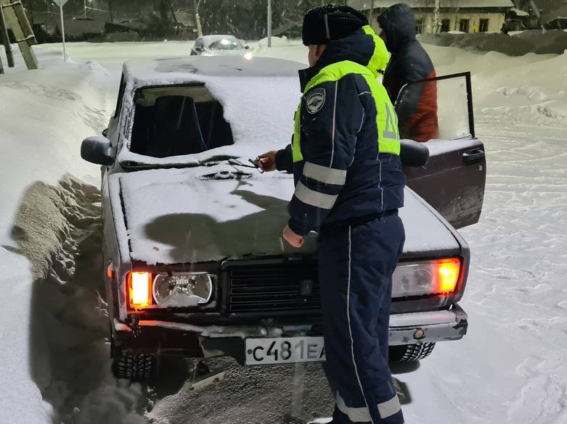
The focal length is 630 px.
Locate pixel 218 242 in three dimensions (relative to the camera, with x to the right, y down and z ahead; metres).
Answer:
(-0.30, 0.14, 2.91)

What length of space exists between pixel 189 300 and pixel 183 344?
0.65ft

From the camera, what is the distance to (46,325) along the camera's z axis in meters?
3.55

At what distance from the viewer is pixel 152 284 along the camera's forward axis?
279cm

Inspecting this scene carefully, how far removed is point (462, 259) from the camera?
121 inches

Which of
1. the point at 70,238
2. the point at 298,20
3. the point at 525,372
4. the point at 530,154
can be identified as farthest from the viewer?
the point at 298,20

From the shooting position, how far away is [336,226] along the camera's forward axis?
253cm

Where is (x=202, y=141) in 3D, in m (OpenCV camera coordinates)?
(-0.57, -0.50, 4.42)

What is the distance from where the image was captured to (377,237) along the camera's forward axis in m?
2.54

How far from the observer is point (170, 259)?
276 centimetres

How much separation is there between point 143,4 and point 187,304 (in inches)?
2941

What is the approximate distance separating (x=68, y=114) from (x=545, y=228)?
6688mm

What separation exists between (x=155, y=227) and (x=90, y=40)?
51348mm

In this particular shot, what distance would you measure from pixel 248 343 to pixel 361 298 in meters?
0.59

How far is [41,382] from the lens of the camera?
3.09 m

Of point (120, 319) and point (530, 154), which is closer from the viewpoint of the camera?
point (120, 319)

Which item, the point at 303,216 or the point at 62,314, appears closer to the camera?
the point at 303,216

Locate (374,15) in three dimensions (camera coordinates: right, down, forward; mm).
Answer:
(6226, -13500, 43741)

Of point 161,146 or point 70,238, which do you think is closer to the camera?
point 161,146

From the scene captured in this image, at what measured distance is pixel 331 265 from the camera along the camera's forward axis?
2.55 m

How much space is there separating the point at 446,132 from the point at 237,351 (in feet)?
8.77

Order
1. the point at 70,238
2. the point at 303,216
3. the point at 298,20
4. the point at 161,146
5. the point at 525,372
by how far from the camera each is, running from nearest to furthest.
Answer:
1. the point at 303,216
2. the point at 525,372
3. the point at 161,146
4. the point at 70,238
5. the point at 298,20

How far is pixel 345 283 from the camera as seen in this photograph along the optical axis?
8.27 ft
